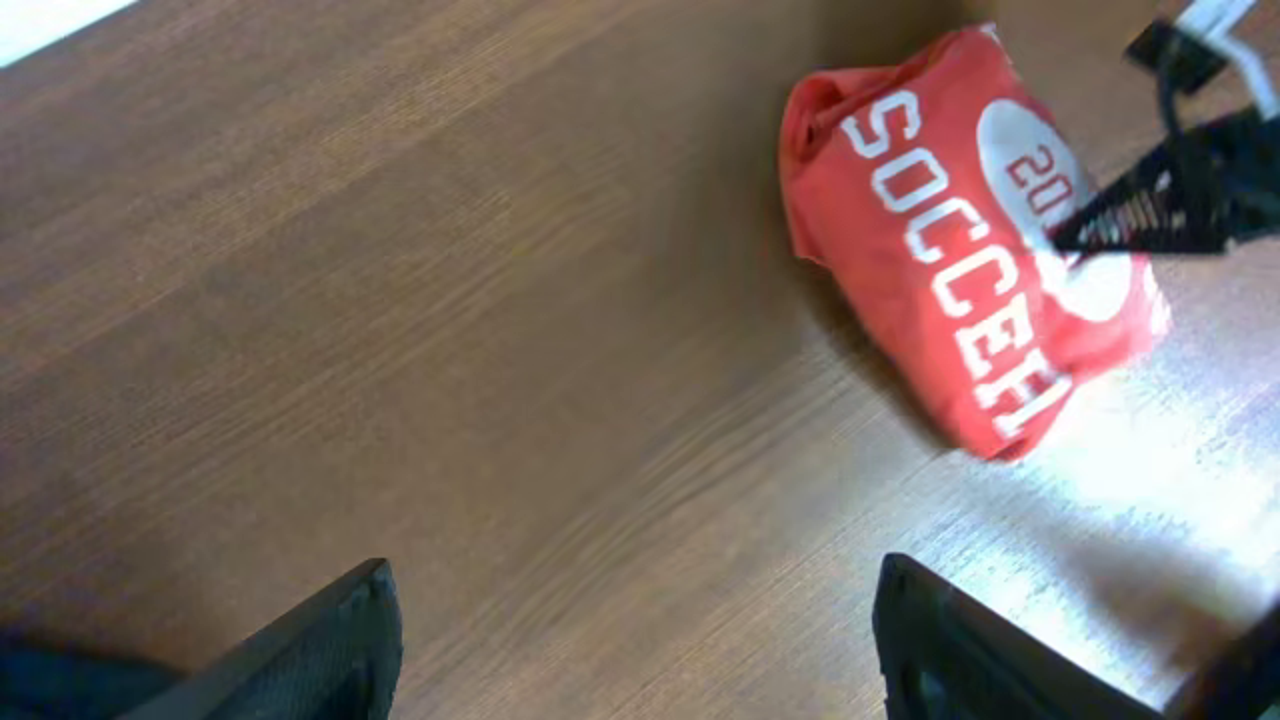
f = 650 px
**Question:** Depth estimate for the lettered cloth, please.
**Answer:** 373 mm

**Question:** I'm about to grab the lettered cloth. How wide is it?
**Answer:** 158 mm

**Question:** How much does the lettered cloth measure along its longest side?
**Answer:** 246 mm

